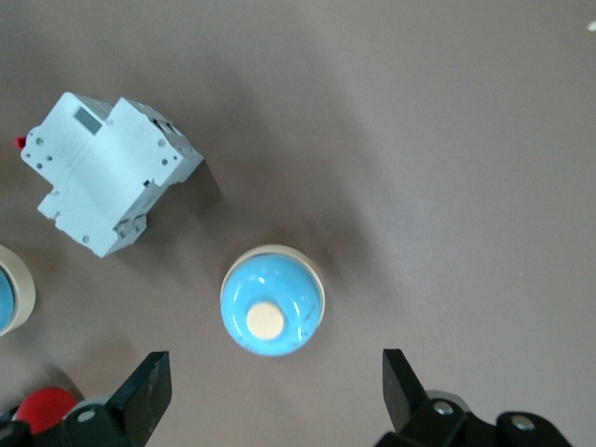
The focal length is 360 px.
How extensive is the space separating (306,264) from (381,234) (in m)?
0.049

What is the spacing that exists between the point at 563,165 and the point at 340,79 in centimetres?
13.9

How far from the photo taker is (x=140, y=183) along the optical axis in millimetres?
184

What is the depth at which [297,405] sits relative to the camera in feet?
0.792

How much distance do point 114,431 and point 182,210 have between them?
14.5 centimetres

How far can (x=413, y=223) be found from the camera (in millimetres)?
217

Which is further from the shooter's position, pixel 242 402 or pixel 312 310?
pixel 242 402

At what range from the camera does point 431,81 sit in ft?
0.664

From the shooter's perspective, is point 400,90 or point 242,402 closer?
point 400,90

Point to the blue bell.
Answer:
(271, 302)

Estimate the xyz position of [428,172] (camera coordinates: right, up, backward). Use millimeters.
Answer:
(76, 31, -211)

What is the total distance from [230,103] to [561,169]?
0.196 meters

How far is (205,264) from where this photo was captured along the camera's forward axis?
0.227 m

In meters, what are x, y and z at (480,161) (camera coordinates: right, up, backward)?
(0.105, 0.037, -0.209)

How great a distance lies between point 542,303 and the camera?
0.729 feet

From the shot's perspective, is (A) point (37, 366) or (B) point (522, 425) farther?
(A) point (37, 366)

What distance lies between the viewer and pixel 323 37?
0.659 ft

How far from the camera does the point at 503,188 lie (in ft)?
0.693
